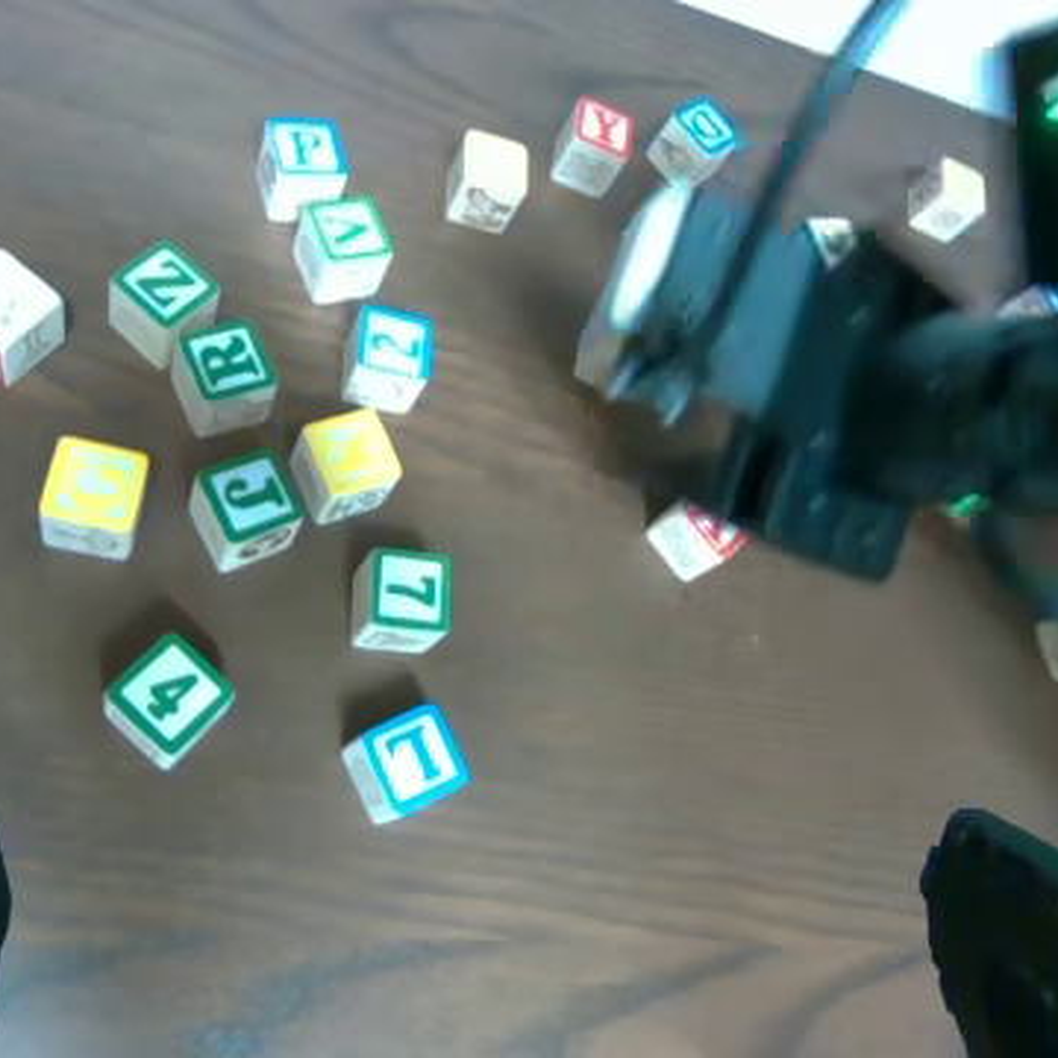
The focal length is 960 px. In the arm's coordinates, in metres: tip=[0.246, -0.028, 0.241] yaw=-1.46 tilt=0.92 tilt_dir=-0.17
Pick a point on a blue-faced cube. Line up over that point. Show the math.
Blue-faced cube: at (389, 342)
Going straight down, the gripper lands at: (190, 924)
Offset right in the image ≈ 0.049 m
Offset up in the image ≈ 0.215 m
Image right, in the arm's axes = (cos(yaw), sin(yaw)) = (cos(-1.46), sin(-1.46)) = (0.111, -0.994)
Image up, in the arm's axes = (-sin(yaw), cos(yaw)) = (0.994, 0.111)
Move = offset right * image right + offset up * image up = 0.049 * (0.111, -0.994) + 0.215 * (0.994, 0.111) = (0.219, -0.025) m
New position = tip + move = (0.246, -0.028) + (0.219, -0.025) = (0.465, -0.053) m
Distance to move = sqrt(0.219^2 + (-0.025)^2) = 0.220 m
Lined up before moving (within 0.02 m)? 0.220 >= 0.02, so no
